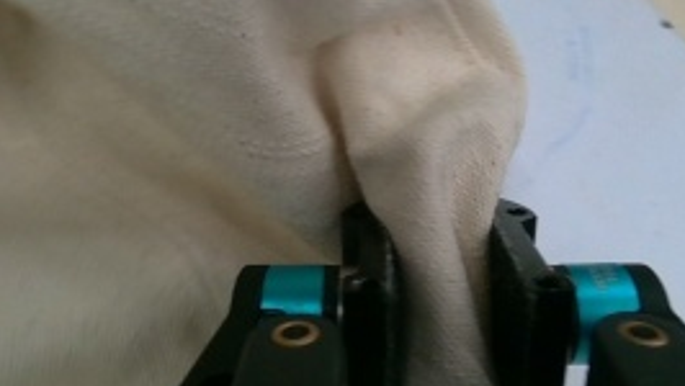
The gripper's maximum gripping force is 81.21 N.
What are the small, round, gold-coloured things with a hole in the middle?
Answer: Metal rings
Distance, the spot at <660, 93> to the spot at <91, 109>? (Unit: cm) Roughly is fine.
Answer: The real-world distance between the spot at <660, 93> and the spot at <91, 109> is approximately 16 cm.
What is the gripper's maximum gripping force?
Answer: The gripper's maximum gripping force is 81.21 N.
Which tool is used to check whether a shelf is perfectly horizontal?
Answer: A spirit level
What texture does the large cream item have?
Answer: Woven, with soft creases
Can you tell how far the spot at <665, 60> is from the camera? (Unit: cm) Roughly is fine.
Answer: The depth at the spot at <665, 60> is 17 cm.
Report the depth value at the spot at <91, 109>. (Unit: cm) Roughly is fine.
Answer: The camera is separated from the spot at <91, 109> by 10 cm.
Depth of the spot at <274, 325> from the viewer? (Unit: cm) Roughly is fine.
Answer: Relative to the camera, the spot at <274, 325> sits at a depth of 7 cm.
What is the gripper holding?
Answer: It is holding a fold of cream cloth.
